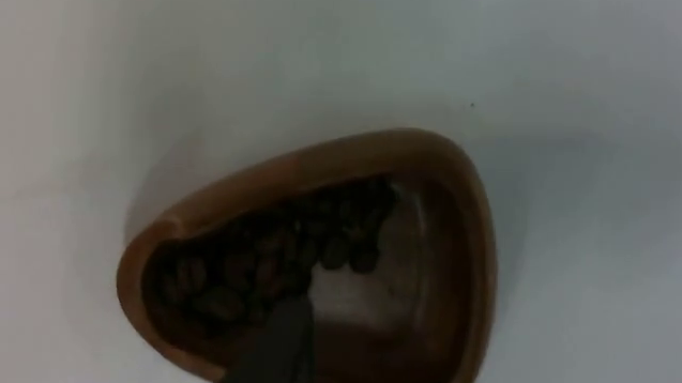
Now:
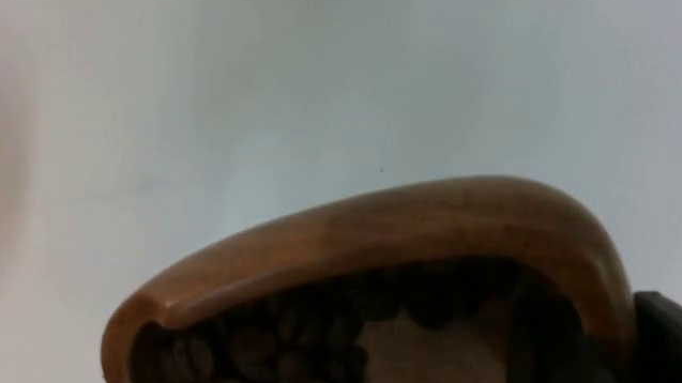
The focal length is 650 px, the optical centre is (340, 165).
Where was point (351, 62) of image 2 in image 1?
out of view
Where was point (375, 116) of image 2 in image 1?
[437, 13]
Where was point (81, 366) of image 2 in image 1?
out of view
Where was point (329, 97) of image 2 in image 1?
out of view
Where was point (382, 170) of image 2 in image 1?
[459, 106]
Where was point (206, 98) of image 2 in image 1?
[140, 17]
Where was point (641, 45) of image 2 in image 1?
out of view
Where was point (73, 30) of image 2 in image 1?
out of view
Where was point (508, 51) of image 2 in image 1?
out of view
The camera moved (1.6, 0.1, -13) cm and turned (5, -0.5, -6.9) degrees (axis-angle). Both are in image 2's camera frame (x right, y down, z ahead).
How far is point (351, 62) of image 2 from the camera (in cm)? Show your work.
In image 1: out of view, so can't triangulate
Estimated depth: about 31.3 cm
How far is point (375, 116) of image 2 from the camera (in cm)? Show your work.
In image 1: (437, 13)
Lens distortion: small
Without the rotation = (437, 13) rotated by (-5, 0.5, 6.9) degrees = (455, 84)
Disparity in x = 455 - 375 = 80 px
Pixels from centre = 455 - 340 = 115 px
Depth = (focal length * move right - pixels from centre * move ahead) / disparity = (650 * 1.6 - 115 * (-13)) / 80 = (1040 - (-1495)) / 80 = 2535 / 80 = 31.7 cm
